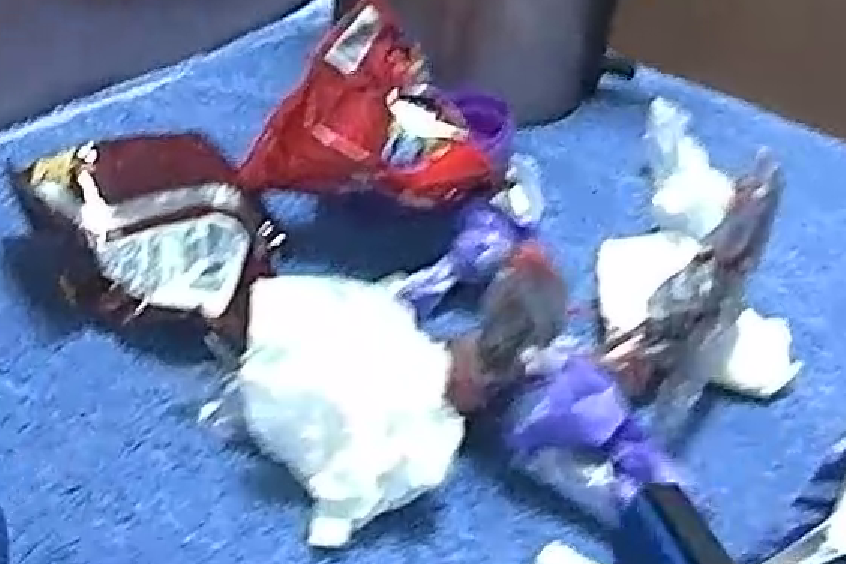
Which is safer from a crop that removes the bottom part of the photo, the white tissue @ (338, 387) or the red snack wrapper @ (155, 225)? The red snack wrapper
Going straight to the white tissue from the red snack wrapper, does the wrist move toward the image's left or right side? Right
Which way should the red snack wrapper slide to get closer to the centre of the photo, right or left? Right
